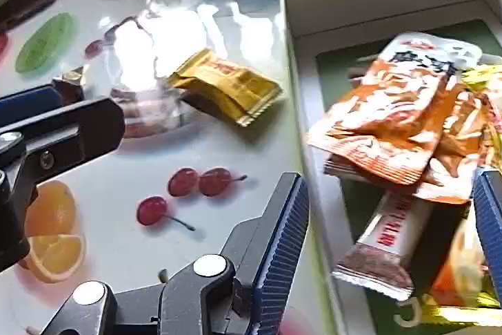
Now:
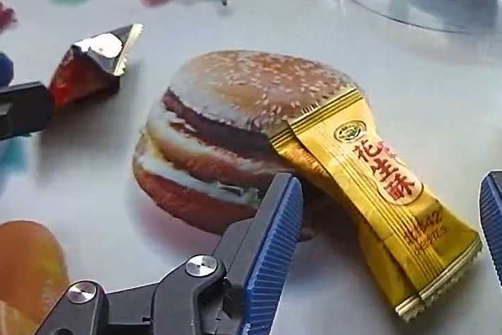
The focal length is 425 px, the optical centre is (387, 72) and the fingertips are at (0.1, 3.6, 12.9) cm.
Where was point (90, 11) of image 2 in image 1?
[53, 75]
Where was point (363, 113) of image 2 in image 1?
[210, 54]
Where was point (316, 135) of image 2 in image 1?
[190, 71]
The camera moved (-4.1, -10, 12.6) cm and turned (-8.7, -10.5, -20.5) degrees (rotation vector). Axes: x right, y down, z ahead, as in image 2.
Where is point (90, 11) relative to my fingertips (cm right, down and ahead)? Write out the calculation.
In image 1: (53, 75)
Lens distortion: too large to triangulate
Depth ≈ 19.8 cm
Right of the camera ≈ -16.9 cm
Down from the camera ≈ -3.5 cm
Offset = (right, down, depth) − fingertips = (-16.9, -3.5, 19.8) − (0.1, 3.6, 12.9) = (-17.0, -7.1, 6.9) cm
Would the fingertips close on that exact spot? no
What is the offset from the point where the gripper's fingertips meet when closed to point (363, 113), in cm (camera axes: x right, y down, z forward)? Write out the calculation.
In image 1: (210, 54)
Lens distortion: large, but it has little effect on this depth
Corrected for the turn = (210, 54) rotated by (8.7, 10.5, 20.5) degrees = (319, -54)
Shift in y = -54 − 113 = -167 px
Pixels from centre = -54 − 72 = -126 px
Depth = (focal length × move down − pixels from centre × move ahead) / shift = (425 × (-10) − (-126) × 12.6) / (-167) = (-4250 − (-1587.6)) / (-167) = -2662.4 / (-167) = 15.9 cm
Right of the camera = (x − centre x) × depth / focal length = (363 − 387) × 15.9 / 425 = -0.9 cm
Down from the camera = (y − centre y) × depth / focal length = (113 − 72) × 15.9 / 425 = 1.5 cm
Offset = (right, down, depth) − fingertips = (-0.9, 1.5, 15.9) − (0.1, 3.6, 12.9) = (-1.0, -2.1, 3.0) cm
Would the fingertips close on that exact spot? no
